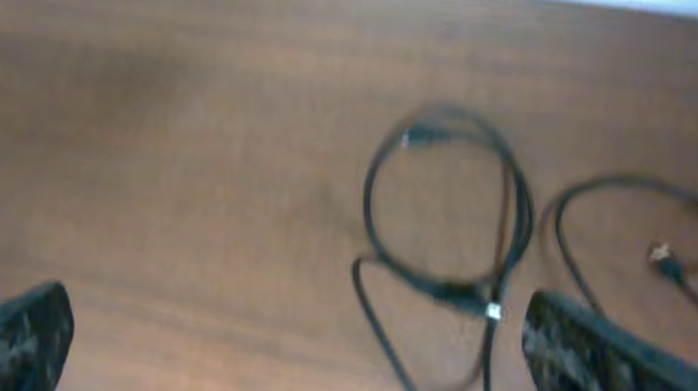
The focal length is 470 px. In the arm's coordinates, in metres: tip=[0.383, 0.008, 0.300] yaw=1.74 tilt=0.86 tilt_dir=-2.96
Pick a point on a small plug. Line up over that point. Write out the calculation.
Small plug: at (661, 258)
Going straight down, the gripper lands at: (304, 351)
Error right in the picture ~ 0.304 m
Error up in the picture ~ 0.076 m
Picture right, in the arm's axes = (cos(yaw), sin(yaw)) = (cos(1.74), sin(1.74)) = (-0.168, 0.986)
Picture up, in the arm's axes = (-sin(yaw), cos(yaw)) = (-0.986, -0.168)
Move = error right * picture right + error up * picture up = 0.304 * (-0.168, 0.986) + 0.076 * (-0.986, -0.168) = (-0.126, 0.287) m
Target = tip + move = (0.383, 0.008) + (-0.126, 0.287) = (0.257, 0.295) m
Length of the move = sqrt((-0.126)**2 + 0.287**2) = 0.313 m
Lined up before moving (within 0.02 m)? 0.313 >= 0.02, so no
